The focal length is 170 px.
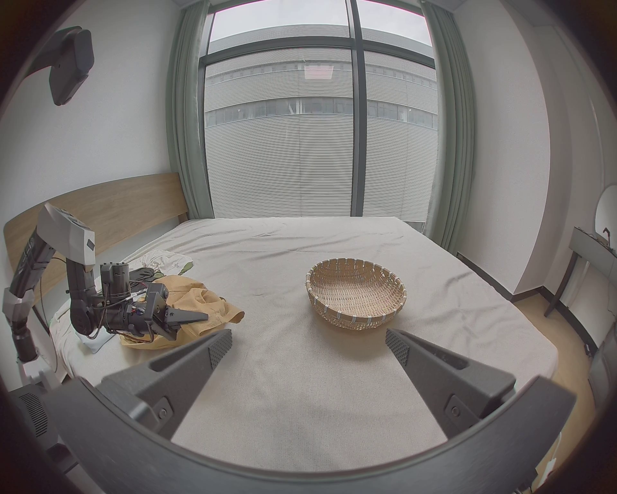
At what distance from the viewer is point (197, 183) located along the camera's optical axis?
127.6 cm

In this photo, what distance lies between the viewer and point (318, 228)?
1092 mm

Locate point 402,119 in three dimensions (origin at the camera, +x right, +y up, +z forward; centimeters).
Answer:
(78.5, 107.6, 106.4)

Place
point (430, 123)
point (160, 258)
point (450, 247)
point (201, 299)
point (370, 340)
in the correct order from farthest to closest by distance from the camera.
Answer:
1. point (450, 247)
2. point (430, 123)
3. point (160, 258)
4. point (370, 340)
5. point (201, 299)

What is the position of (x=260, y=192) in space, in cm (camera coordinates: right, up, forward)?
(-43.9, 50.6, 144.1)

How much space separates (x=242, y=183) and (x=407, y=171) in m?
1.48

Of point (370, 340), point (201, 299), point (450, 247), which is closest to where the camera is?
point (201, 299)

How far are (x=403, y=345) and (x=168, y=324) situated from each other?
0.32 meters

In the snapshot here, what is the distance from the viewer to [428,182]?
1250 millimetres

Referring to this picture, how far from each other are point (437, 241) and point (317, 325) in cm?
155.9

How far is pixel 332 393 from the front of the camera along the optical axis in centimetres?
24.2

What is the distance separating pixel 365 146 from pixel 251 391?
5.042 feet

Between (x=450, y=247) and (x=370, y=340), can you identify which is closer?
(x=370, y=340)

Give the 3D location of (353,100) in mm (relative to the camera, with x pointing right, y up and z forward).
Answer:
(383, 1260, 1117)

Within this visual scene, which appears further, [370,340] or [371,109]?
[371,109]

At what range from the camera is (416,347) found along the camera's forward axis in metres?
0.06

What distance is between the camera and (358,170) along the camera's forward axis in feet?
4.14

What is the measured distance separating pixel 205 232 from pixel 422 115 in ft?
6.57

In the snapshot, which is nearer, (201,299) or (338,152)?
(201,299)

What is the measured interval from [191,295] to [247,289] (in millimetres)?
243

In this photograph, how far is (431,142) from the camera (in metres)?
1.10

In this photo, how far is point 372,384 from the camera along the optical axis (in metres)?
0.25

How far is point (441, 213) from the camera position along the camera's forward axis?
1242 mm
